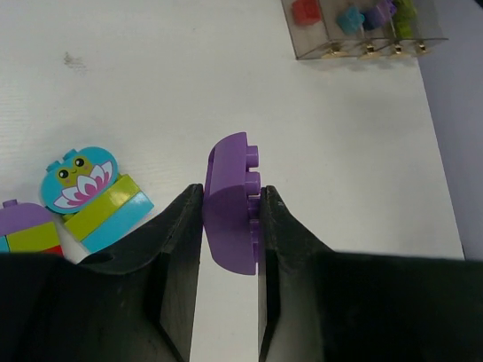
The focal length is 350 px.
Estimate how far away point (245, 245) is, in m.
0.14
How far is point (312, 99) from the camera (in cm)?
48.0
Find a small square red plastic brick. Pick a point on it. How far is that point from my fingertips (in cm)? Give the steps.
Where the fingertips would meet: pixel (226, 194), depth ~ 14.9 cm
Small square red plastic brick: pixel (305, 7), depth ~ 46.7 cm
Ahead = object depth - fingertip depth = 46.7 - 14.9 = 31.8 cm
Right of the fingertips ~ 9.5 cm
Down from the fingertips ~ -21.6 cm
Total distance = sqrt(ahead**2 + right**2 + down**2) = sqrt(31.8**2 + 9.5**2 + (-21.6)**2) = 39.6 cm
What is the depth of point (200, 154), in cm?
37.1
